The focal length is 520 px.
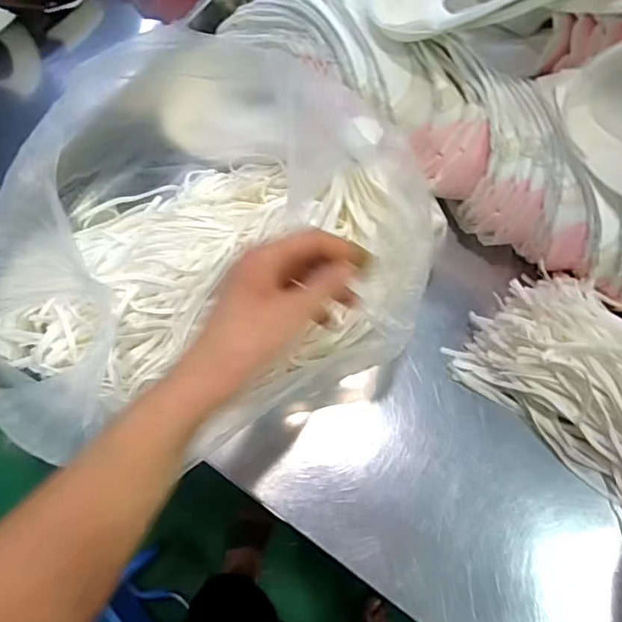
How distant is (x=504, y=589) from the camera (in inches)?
19.61

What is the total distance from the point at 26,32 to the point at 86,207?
0.355m

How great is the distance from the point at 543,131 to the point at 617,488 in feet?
1.159

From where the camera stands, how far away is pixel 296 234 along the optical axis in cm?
31.5

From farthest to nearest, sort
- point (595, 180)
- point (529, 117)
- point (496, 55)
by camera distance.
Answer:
point (496, 55), point (529, 117), point (595, 180)

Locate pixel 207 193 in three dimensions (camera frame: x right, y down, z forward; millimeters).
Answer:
(-112, -128, 556)

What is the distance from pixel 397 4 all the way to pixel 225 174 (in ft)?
0.809

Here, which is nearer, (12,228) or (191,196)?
(12,228)

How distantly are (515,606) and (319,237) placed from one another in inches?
16.01

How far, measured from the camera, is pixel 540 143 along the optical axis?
1.638ft

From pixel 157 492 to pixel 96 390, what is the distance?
0.163 meters

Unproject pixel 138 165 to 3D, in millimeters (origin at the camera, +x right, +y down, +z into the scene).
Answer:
(-210, -178, 620)

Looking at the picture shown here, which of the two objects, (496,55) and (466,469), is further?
(496,55)

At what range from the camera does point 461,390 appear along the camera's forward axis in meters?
0.547

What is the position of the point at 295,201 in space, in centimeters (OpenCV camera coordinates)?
(-1.4, -9.6, 44.7)

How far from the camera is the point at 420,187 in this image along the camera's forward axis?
473 millimetres

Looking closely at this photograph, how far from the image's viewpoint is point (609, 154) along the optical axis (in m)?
0.456

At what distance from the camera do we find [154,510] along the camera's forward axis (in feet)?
0.989

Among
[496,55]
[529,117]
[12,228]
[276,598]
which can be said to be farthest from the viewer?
[276,598]

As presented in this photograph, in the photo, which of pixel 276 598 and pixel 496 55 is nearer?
pixel 496 55

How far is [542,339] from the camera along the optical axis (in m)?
0.496

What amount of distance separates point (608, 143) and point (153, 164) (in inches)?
19.18

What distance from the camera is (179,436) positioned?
28.7 cm
